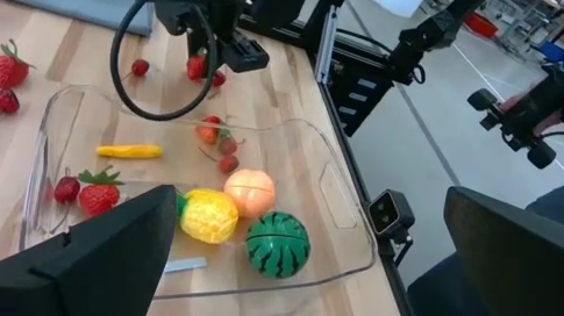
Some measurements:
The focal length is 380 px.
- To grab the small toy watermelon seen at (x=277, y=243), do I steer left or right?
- Left, as far as I can tell.
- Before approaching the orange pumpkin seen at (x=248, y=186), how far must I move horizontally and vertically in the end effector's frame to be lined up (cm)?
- You'd move 4.2 cm to the left and 12.3 cm down.
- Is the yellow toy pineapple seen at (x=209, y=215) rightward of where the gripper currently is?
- No.
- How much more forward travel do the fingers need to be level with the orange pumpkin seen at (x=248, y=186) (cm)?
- 24.7 cm from the fingertips.
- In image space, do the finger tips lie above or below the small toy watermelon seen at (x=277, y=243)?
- The finger tips appear above the small toy watermelon seen at (x=277, y=243) in the 2D image.
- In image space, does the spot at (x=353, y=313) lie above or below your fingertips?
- In the shot, the spot at (x=353, y=313) is below the fingertips.
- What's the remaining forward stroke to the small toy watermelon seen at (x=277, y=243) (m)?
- 0.192 m forward.
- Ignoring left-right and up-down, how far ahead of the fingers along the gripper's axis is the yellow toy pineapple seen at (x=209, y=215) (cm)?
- Estimated 20.5 cm.
